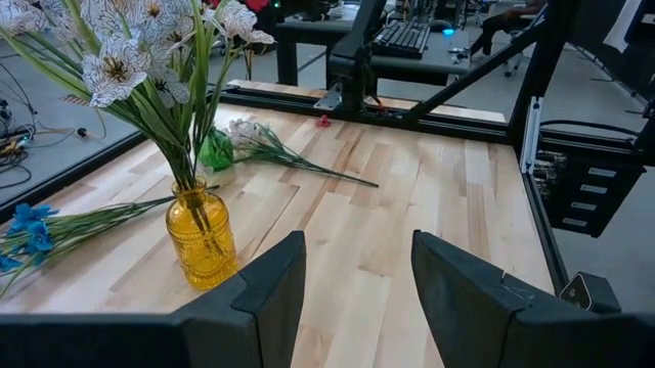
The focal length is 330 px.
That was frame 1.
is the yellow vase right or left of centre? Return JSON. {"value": "left"}
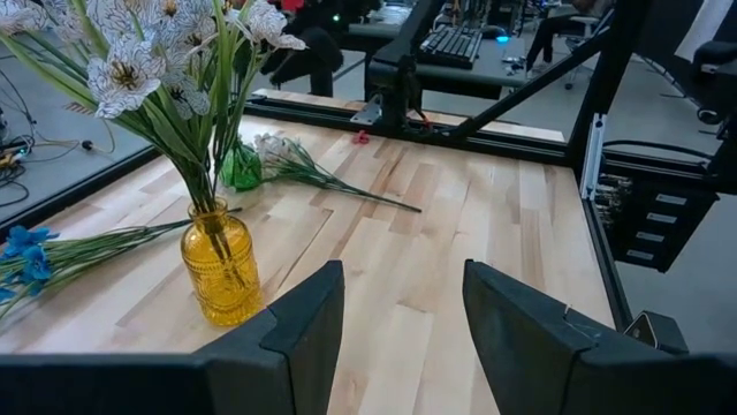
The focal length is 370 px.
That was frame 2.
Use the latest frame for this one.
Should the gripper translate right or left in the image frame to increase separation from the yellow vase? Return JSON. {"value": "right"}
